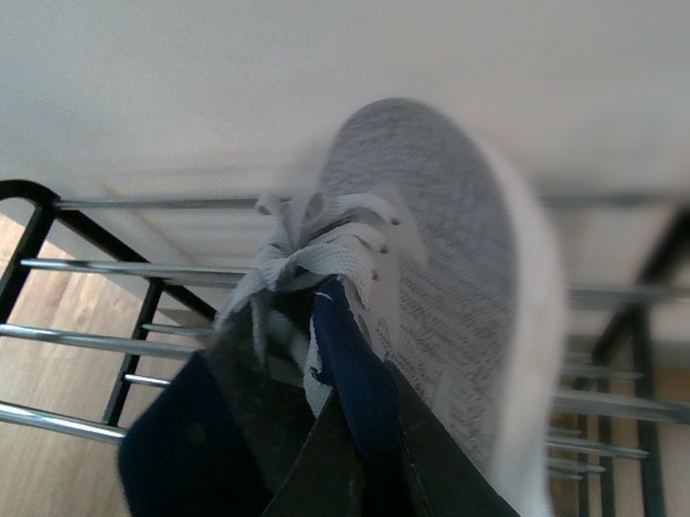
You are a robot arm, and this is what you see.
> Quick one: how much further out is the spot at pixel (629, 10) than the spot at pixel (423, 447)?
15.4cm
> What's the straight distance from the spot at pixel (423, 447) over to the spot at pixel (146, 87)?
31.5cm
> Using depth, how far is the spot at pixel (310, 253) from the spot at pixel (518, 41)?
19.1cm
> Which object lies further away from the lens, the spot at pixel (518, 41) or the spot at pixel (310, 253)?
the spot at pixel (518, 41)
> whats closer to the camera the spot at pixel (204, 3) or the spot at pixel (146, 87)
the spot at pixel (204, 3)
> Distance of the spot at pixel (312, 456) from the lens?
6.8cm
